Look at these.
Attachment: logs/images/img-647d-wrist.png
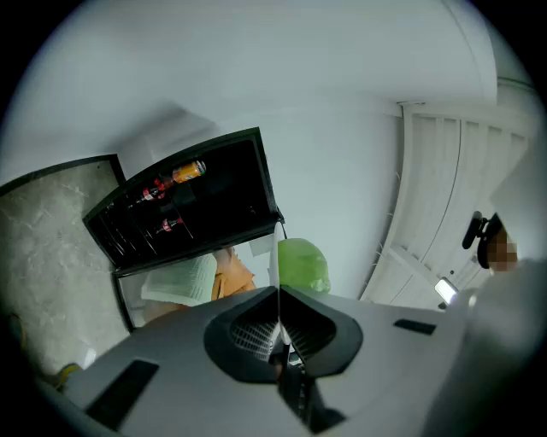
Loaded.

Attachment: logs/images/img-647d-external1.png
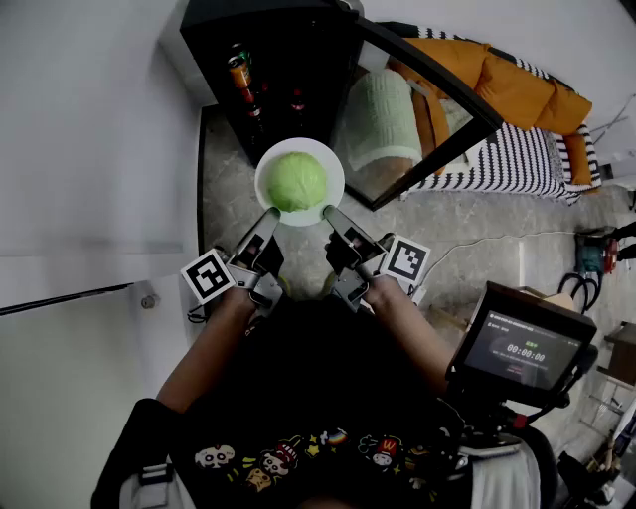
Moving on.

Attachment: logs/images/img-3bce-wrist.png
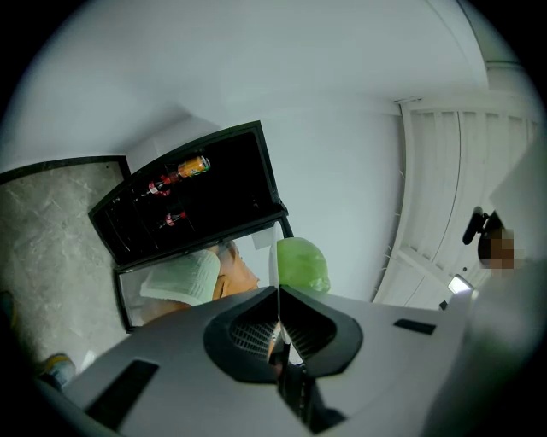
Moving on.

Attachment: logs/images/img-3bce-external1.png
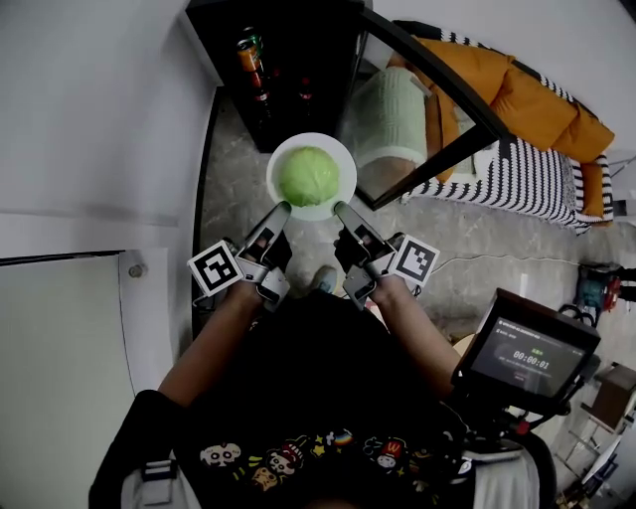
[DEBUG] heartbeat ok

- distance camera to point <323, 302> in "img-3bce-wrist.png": 7 centimetres
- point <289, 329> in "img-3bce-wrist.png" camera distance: 8 centimetres
